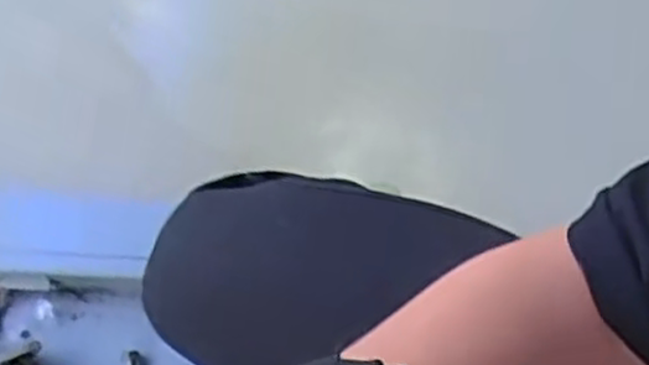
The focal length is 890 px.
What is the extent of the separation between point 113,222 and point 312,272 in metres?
0.252

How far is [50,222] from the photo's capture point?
0.717 m

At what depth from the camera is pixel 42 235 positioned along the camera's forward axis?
27.99 inches

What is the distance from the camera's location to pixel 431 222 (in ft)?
1.780

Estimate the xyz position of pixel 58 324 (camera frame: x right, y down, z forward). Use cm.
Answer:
(-20.9, 11.3, 70.9)

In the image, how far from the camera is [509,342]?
28.2cm

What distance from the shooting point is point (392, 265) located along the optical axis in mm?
522

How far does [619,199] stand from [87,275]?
18.88 inches

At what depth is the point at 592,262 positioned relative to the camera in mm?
295

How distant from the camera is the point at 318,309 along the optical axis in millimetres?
532

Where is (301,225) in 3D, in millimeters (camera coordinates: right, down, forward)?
(-13, 25, 520)

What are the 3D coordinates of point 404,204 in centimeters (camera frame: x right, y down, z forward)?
(4.9, 1.4, 54.5)

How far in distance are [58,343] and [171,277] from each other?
21.7 centimetres

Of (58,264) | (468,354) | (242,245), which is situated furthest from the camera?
(58,264)

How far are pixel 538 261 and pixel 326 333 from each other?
25.8 centimetres

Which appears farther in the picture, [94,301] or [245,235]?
[94,301]

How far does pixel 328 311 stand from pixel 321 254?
3.8 cm

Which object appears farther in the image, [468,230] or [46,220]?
[46,220]

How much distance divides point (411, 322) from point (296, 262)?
237 millimetres

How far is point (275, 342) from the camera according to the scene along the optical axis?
53.8 centimetres

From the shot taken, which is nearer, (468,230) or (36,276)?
(468,230)

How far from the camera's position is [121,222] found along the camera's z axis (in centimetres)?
71.5

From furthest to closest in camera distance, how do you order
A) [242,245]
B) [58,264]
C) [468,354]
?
[58,264]
[242,245]
[468,354]
